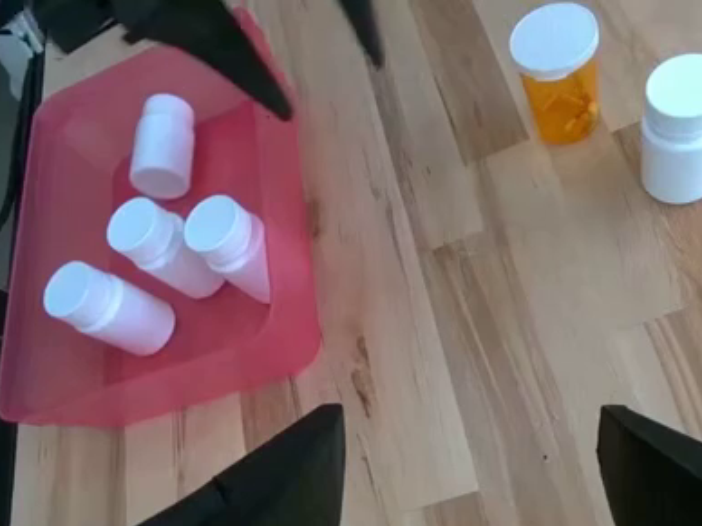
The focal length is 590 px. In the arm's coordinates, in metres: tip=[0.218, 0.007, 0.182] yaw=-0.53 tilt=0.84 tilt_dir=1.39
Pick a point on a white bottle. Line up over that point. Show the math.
White bottle: at (686, 123)
Where the gripper would land: (596, 521)
Error right in the picture: about 0.065 m
Error up in the picture: about 0.160 m
Picture right, in the arm's axes = (cos(yaw), sin(yaw)) = (cos(-0.53), sin(-0.53)) = (0.863, -0.506)
Picture up, in the arm's axes = (-sin(yaw), cos(yaw)) = (0.506, 0.863)
Move = error right * picture right + error up * picture up = 0.065 * (0.863, -0.506) + 0.160 * (0.506, 0.863) = (0.137, 0.105) m
Target = tip + move = (0.218, 0.007) + (0.137, 0.105) = (0.355, 0.112) m
Distance to move = sqrt(0.137^2 + 0.105^2) = 0.173 m
Lined up before moving (within 0.02 m)? 0.173 >= 0.02, so no
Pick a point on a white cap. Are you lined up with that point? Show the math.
White cap: at (690, 82)
Where the gripper would land: (596, 521)
Error right in the picture: about 0.070 m
Error up in the picture: about 0.178 m
Picture right, in the arm's axes = (cos(yaw), sin(yaw)) = (cos(-0.53), sin(-0.53)) = (0.863, -0.506)
Picture up, in the arm's axes = (-sin(yaw), cos(yaw)) = (0.506, 0.863)
Move = error right * picture right + error up * picture up = 0.070 * (0.863, -0.506) + 0.178 * (0.506, 0.863) = (0.150, 0.118) m
Target = tip + move = (0.218, 0.007) + (0.150, 0.118) = (0.368, 0.125) m
Distance to move = sqrt(0.150^2 + 0.118^2) = 0.191 m
Lined up (within 0.02 m)? 0.191 >= 0.02, so no
